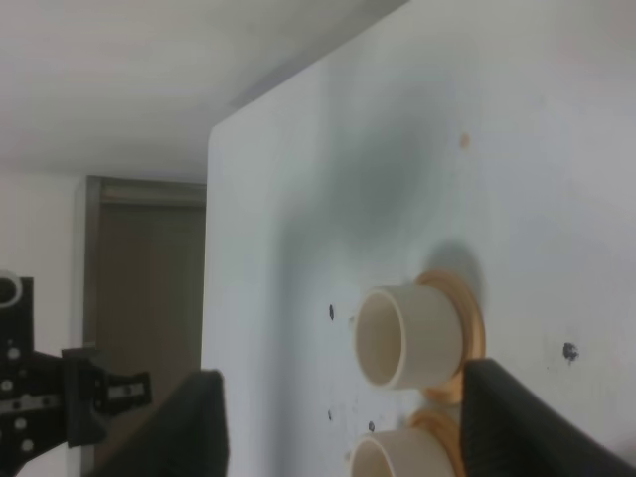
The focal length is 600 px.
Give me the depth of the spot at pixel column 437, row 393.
about 0.335 m
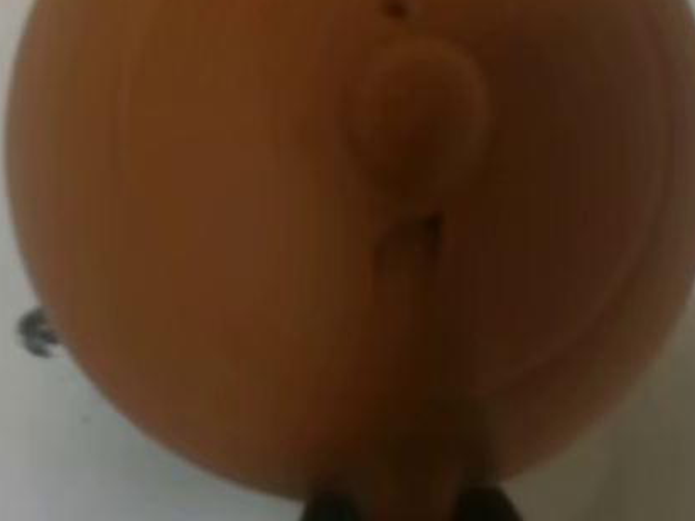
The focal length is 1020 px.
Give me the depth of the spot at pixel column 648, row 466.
about 0.242 m
